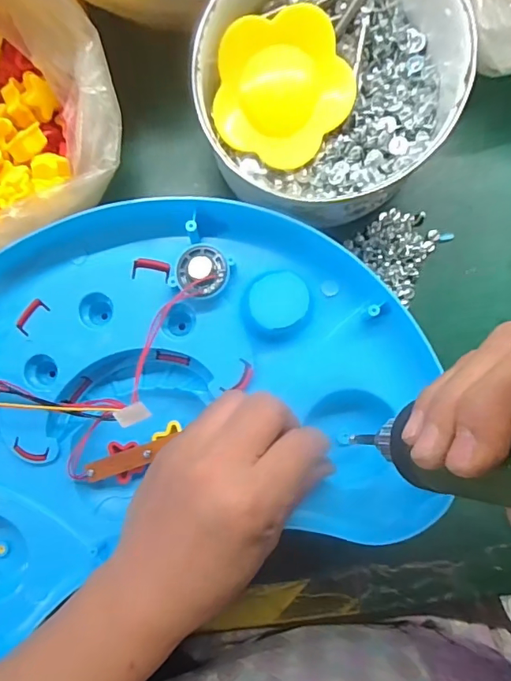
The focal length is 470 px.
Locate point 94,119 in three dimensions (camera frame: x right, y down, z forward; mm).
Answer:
(-94, -121, 282)

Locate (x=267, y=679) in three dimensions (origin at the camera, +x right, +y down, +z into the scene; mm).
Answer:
(7, 181, 221)

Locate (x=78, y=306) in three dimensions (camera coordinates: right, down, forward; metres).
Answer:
(-0.109, -0.017, 0.279)

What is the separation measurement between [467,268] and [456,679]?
9.42 inches

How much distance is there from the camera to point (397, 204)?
1.064 feet

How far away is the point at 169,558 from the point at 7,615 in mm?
148

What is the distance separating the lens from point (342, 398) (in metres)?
0.276

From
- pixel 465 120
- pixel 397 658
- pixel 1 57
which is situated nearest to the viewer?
pixel 397 658

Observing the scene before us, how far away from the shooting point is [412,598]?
28.9cm

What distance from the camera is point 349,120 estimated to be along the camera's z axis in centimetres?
31.1

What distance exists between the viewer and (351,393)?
0.905 ft

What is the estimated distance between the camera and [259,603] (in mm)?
283

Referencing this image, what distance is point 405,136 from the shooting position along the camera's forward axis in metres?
0.307

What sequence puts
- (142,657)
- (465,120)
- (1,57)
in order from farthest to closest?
(465,120), (1,57), (142,657)

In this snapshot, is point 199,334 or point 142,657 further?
point 199,334

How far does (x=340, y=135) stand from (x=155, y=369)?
0.587 ft

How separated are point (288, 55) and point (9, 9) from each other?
154 millimetres

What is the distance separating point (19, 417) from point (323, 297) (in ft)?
0.641

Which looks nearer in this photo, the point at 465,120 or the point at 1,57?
the point at 1,57

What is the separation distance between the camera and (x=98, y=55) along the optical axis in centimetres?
27.5

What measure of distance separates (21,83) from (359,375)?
271mm

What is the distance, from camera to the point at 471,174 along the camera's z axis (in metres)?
0.331
